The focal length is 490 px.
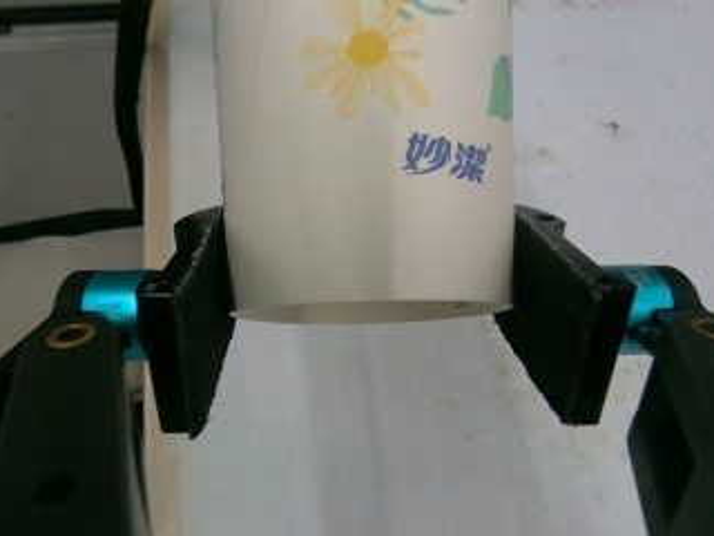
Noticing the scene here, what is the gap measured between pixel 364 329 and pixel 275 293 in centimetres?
14.8

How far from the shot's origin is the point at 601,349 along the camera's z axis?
3.06 inches

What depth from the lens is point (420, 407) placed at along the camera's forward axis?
8.25 inches

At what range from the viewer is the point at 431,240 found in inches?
3.04

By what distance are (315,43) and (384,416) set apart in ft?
0.546

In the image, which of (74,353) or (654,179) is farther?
(654,179)

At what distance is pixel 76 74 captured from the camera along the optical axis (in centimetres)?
117.2

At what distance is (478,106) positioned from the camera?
8.0 cm

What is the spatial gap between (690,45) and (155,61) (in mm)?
354

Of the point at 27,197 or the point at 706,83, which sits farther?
the point at 27,197

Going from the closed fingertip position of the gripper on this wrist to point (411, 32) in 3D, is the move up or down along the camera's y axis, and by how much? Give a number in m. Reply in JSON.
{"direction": "up", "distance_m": 0.042}

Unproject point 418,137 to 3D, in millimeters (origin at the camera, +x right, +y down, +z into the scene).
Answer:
(9, -20, 75)

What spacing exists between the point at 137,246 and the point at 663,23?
429 millimetres

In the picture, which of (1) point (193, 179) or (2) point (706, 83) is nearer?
(1) point (193, 179)

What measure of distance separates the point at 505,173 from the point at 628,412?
0.564 ft

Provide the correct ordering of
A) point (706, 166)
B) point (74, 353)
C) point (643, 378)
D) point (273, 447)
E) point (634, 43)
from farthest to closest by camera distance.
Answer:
point (634, 43) > point (706, 166) > point (643, 378) > point (273, 447) > point (74, 353)

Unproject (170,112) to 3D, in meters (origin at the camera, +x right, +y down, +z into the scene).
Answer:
(-0.113, -0.094, 0.285)

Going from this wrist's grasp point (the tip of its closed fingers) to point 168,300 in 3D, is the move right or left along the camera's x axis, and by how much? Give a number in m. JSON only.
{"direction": "left", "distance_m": 0.029}

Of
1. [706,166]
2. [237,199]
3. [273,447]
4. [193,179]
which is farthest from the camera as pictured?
[706,166]

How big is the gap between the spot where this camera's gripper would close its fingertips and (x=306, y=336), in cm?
11.5

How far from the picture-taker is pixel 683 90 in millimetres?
315

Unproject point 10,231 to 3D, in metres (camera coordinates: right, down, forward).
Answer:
(-0.365, -0.039, 0.484)

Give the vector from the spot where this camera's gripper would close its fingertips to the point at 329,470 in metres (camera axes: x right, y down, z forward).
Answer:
(-0.013, 0.075, 0.082)

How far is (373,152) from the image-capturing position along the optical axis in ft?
0.243

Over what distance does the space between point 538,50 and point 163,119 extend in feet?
0.807

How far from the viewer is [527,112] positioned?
0.299 m

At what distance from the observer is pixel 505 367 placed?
220 millimetres
